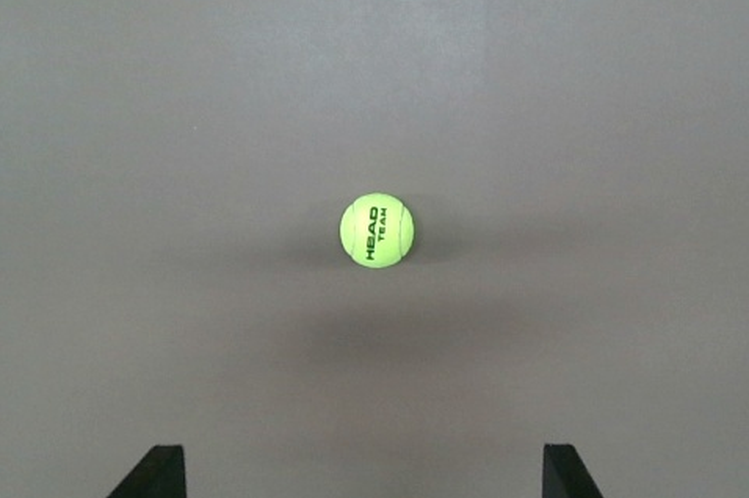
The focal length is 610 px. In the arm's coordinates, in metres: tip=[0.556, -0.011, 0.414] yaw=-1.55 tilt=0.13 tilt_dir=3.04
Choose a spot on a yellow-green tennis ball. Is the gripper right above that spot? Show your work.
Yellow-green tennis ball: pixel (376, 224)
Spot straight below the gripper: (399, 205)
Gap right in the picture: about -0.019 m
Gap up in the picture: about -0.013 m
Picture right, in the arm's axes = (cos(yaw), sin(yaw)) = (cos(-1.55), sin(-1.55)) = (0.021, -1.000)
Picture up, in the arm's axes = (-sin(yaw), cos(yaw)) = (1.000, 0.021)
Move = gap right * picture right + gap up * picture up = -0.019 * (0.021, -1.000) + (-0.013) * (1.000, 0.021) = (-0.013, 0.019) m
Goal = tip + move = (0.556, -0.011) + (-0.013, 0.019) = (0.543, 0.008) m
Distance to move = sqrt((-0.013)^2 + 0.019^2) = 0.023 m
Lined up (within 0.02 m)? 0.023 >= 0.02, so no
